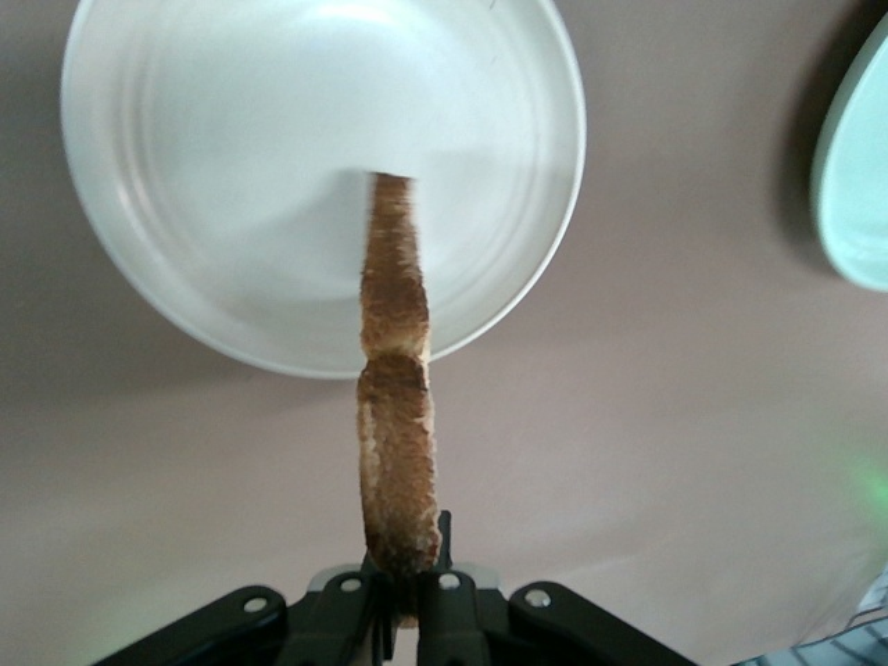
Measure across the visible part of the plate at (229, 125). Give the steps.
Physical size ≈ 20.1 cm
Edge pixels: (77, 188), (577, 188)
Size in pixels = 577 − 77 = 500 px
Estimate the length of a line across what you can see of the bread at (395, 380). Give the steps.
Physical size ≈ 1.6 cm
Edge pixels: (358, 382), (427, 379)
Size in pixels = √((427 − 358)² + (382 − 379)²) = 69 px
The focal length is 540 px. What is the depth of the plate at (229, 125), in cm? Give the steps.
Depth = focal length × physical size / size in pixels = 540 × 20.1 / 500 = 21.7 cm
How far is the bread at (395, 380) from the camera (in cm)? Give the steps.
Depth = focal length × physical size / size in pixels = 540 × 1.6 / 69 = 12.5 cm
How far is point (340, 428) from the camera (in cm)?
32.4
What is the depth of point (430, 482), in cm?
12.0
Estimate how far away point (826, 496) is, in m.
0.493
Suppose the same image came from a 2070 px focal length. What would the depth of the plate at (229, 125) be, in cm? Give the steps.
Depth = focal length × physical size / size in pixels = 2070 × 20.1 / 500 = 83.2 cm
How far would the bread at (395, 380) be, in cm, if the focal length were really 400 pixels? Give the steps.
Depth = focal length × physical size / size in pixels = 400 × 1.6 / 69 = 9.3 cm
